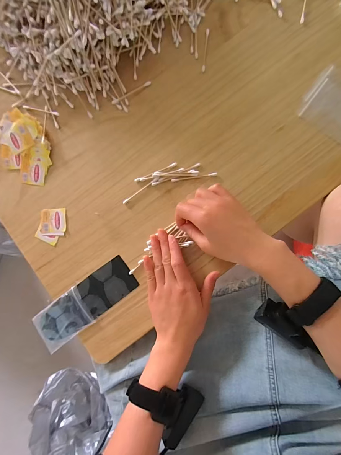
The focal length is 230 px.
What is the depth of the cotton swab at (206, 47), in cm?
38.2
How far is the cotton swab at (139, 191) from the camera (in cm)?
37.8
